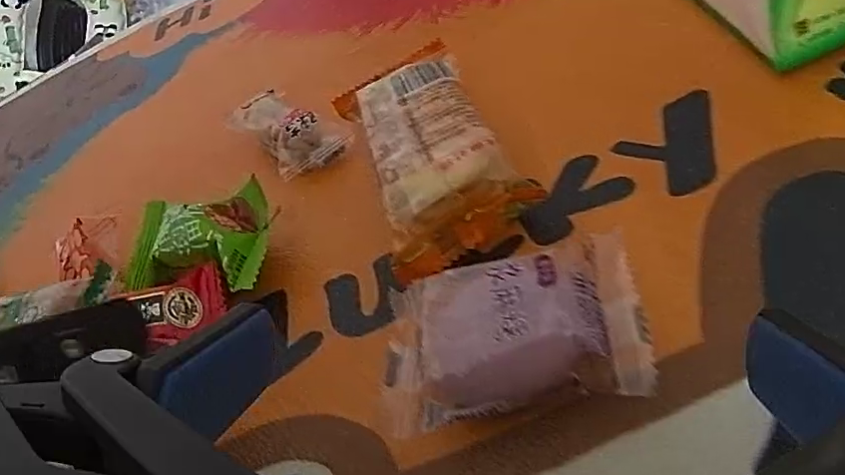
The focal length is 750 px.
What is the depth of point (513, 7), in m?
0.344
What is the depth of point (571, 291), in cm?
17.0
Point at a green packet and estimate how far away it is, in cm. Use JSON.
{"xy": [207, 234], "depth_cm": 23.2}
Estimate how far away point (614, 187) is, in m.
0.227
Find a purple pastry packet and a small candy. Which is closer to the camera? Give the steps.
Purple pastry packet: pixel (514, 333), depth: about 16.4 cm
Small candy: pixel (295, 131), depth: about 28.1 cm
Comparison: 16.4 < 28.1
Closer to the camera: purple pastry packet
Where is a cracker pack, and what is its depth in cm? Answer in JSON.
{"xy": [436, 145], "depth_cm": 23.3}
